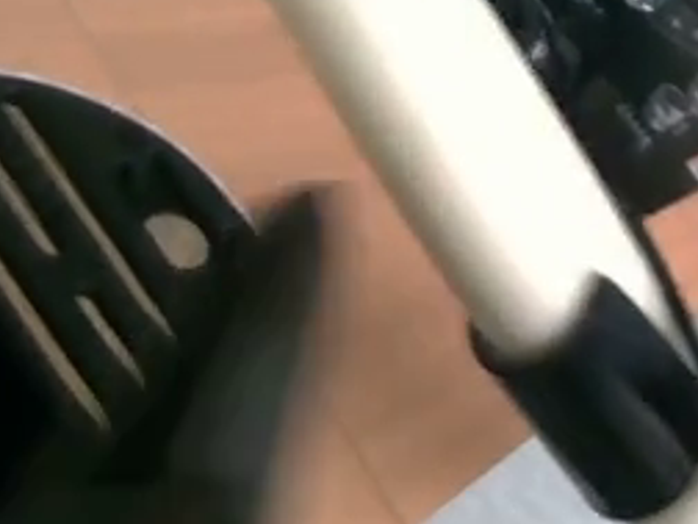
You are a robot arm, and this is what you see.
Measured point to point, the surface at (45, 187) and the surface at (156, 320) are 4.8cm apart.
In the real scene, the surface at (40, 220) and the surface at (184, 281) are separated by 4.1cm, point to point.
From the lens, the surface at (184, 281) is about 27.8cm away.
